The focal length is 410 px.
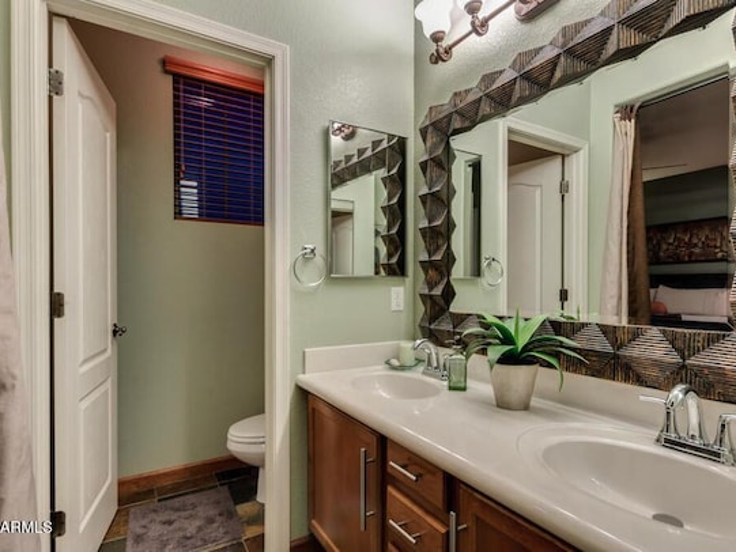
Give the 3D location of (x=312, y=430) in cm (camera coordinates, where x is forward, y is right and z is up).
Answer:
(161, -22, -61)

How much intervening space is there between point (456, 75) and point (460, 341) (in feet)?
3.71

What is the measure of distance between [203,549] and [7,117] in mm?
1760

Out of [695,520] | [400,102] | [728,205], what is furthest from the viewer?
[400,102]

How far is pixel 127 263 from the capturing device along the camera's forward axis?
7.50 ft

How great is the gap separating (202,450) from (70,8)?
7.19 ft

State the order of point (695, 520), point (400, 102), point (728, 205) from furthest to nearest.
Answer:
point (400, 102) > point (728, 205) > point (695, 520)

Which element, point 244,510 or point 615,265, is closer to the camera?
point 615,265

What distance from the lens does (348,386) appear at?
147cm

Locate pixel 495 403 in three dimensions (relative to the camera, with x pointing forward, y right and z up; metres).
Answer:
(1.21, 0.39, -0.39)

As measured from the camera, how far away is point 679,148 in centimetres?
102

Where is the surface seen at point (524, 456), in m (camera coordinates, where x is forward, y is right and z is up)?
(0.84, 0.33, -0.38)

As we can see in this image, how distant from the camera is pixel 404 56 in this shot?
193cm

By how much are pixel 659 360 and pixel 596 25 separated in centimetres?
96

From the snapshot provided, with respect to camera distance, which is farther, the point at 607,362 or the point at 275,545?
the point at 275,545

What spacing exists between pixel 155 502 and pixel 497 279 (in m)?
2.08

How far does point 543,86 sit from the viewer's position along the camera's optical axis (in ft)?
4.34

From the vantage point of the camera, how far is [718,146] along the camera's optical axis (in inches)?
36.8

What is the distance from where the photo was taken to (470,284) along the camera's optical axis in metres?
1.67

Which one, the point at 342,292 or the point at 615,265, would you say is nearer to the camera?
the point at 615,265

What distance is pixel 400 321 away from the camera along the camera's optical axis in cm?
193

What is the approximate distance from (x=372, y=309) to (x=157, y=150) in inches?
62.0

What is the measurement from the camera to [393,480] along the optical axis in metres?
1.12
